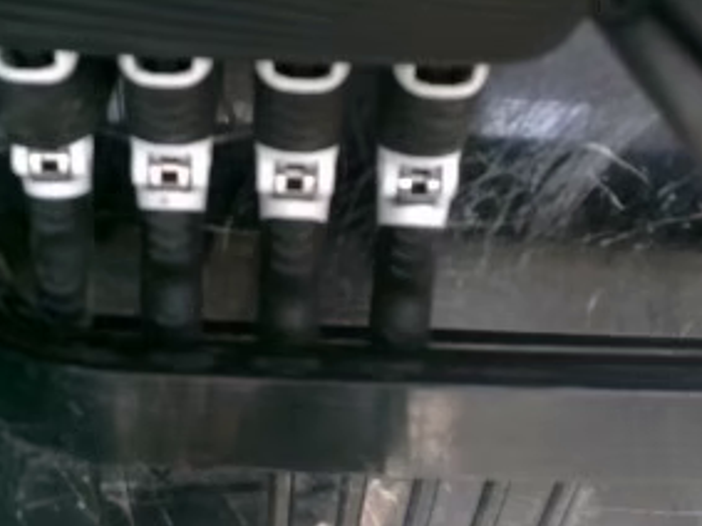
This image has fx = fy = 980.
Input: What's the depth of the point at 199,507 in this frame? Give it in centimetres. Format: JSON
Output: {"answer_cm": 23.0}
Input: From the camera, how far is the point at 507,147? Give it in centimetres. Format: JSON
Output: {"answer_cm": 15.9}
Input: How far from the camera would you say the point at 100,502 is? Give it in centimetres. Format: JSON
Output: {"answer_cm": 22.8}
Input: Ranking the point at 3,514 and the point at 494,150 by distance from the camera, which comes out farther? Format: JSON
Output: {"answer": "point at 3,514"}
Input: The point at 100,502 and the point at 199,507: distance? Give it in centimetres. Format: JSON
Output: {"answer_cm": 2.4}
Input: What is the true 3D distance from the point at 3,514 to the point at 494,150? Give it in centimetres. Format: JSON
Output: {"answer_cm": 15.6}
